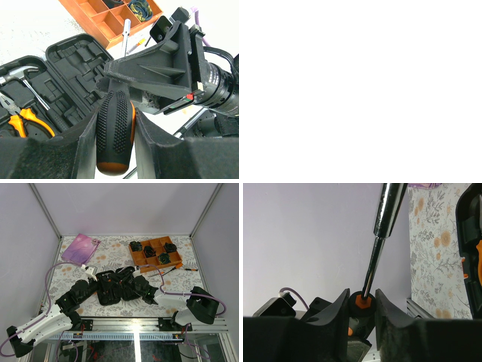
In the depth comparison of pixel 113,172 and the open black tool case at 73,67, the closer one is pixel 113,172.
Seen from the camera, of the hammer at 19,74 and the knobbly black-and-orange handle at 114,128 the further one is the hammer.
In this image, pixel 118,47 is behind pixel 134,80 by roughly 34.8 cm.
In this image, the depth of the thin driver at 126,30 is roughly 19.6 cm.
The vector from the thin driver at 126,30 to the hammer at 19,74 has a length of 23.1 cm.
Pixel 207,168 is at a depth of 3.0 cm.
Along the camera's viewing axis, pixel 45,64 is 31.5 cm out.
